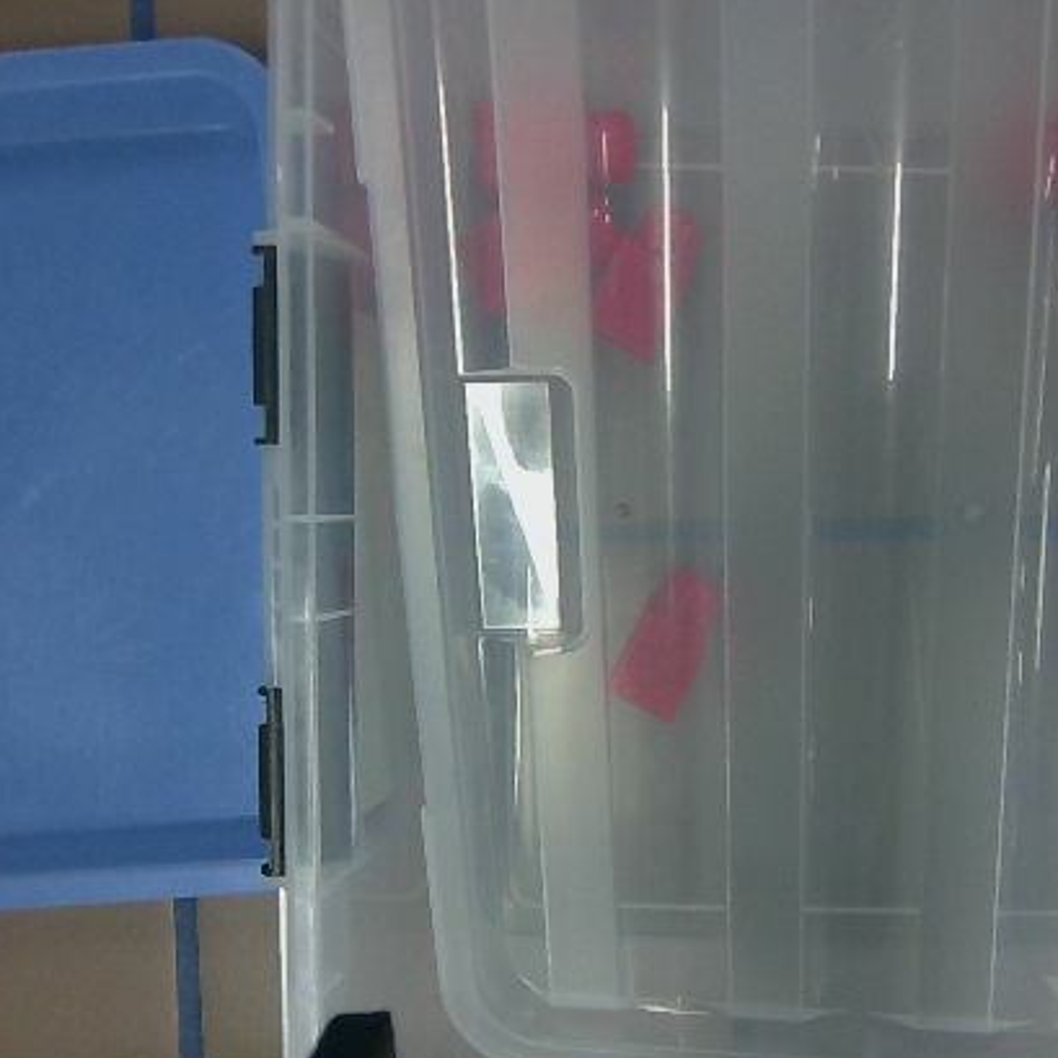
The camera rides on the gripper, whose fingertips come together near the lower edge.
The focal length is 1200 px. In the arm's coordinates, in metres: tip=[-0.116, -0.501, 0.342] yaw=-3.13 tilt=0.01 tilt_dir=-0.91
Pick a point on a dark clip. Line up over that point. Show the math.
Dark clip: pixel (267, 366)
Spot straight below the gripper: (698, 661)
Offset right in the picture ~ -0.117 m
Offset up in the picture ~ 0.106 m
Picture right, in the arm's axes = (cos(yaw), sin(yaw)) = (cos(-3.13), sin(-3.13)) = (-1.000, -0.012)
Picture up, in the arm's axes = (-sin(yaw), cos(yaw)) = (0.012, -1.000)
Move = offset right * picture right + offset up * picture up = -0.117 * (-1.000, -0.012) + 0.106 * (0.012, -1.000) = (0.118, -0.105) m
Goal = tip + move = (-0.116, -0.501) + (0.118, -0.105) = (0.002, -0.606) m
Length of the move = sqrt(0.118**2 + (-0.105)**2) = 0.158 m
Lined up before moving (within 0.02 m)? 0.158 >= 0.02, so no
